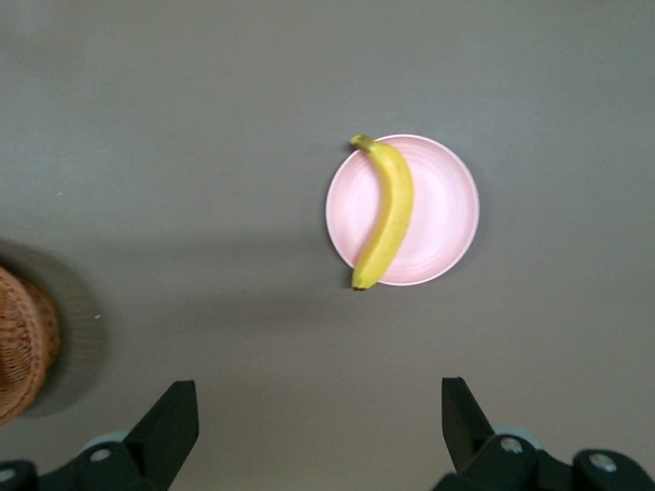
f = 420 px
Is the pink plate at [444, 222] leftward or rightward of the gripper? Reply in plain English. Aligning the TCP with the pink plate at [444, 222] requires a shift to the right.
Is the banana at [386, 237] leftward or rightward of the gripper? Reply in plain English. Aligning the TCP with the banana at [386, 237] requires a shift to the right.
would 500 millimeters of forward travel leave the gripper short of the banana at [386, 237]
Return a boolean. false
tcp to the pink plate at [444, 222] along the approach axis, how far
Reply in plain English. The approach depth from the fingertips to the pink plate at [444, 222] is about 40.1 centimeters.
